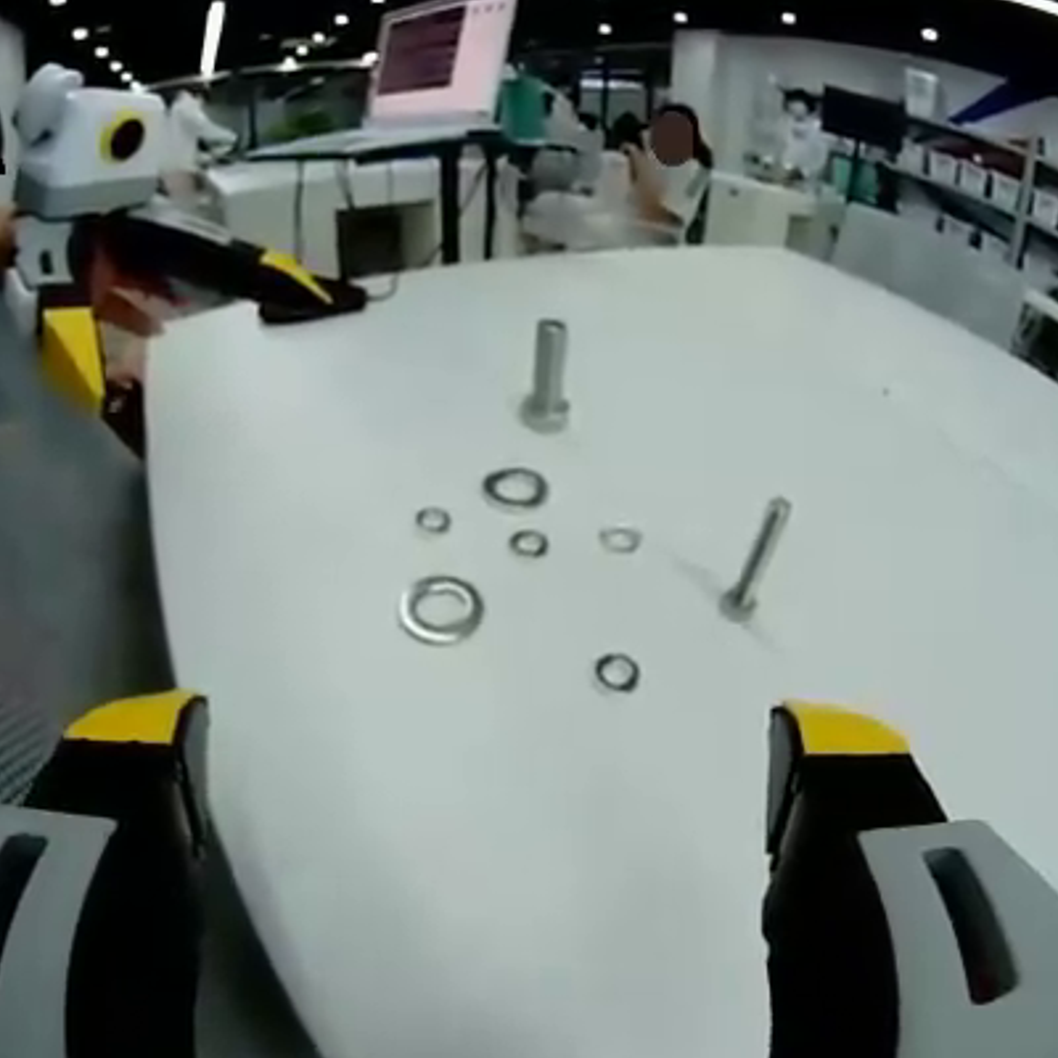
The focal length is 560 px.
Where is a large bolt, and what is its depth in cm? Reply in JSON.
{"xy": [540, 408], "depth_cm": 34.7}
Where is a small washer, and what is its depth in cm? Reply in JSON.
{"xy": [511, 488], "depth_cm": 30.1}
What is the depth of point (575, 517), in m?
0.282
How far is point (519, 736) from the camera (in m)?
0.181
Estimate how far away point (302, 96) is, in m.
4.193
